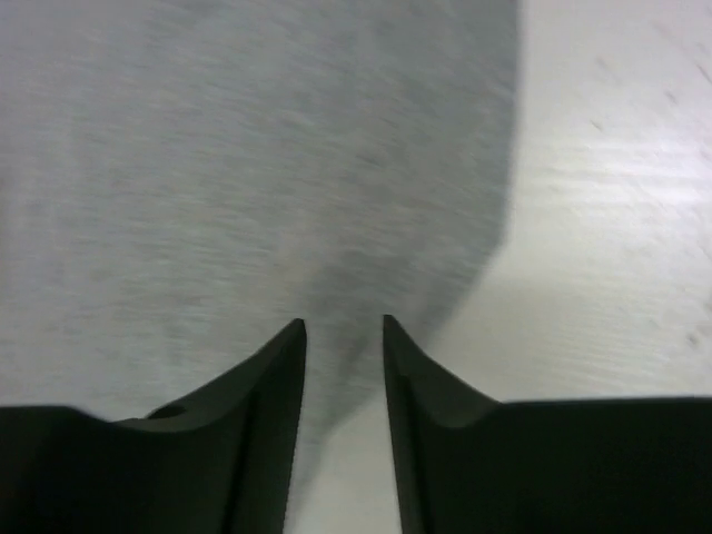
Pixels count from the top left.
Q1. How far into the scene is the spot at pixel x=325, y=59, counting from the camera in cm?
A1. 20.6

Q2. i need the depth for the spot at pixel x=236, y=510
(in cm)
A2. 6.6

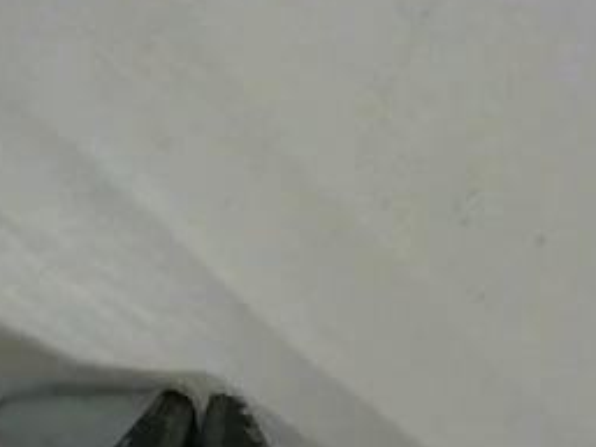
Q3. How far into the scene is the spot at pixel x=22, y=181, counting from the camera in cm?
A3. 21.1

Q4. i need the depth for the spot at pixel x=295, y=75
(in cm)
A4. 26.0

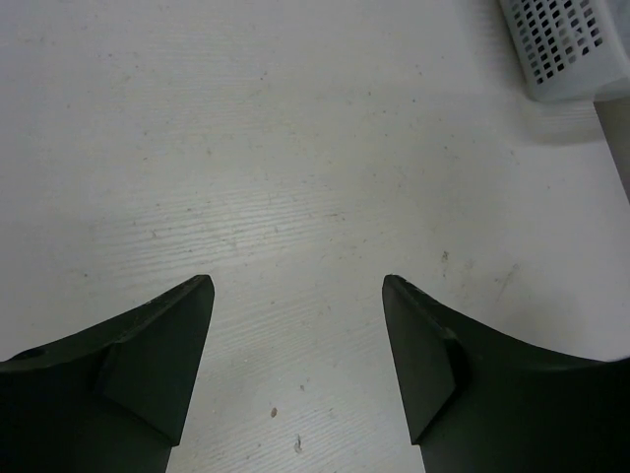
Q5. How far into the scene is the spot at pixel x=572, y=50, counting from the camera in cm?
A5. 39.9

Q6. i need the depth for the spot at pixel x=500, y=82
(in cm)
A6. 44.3

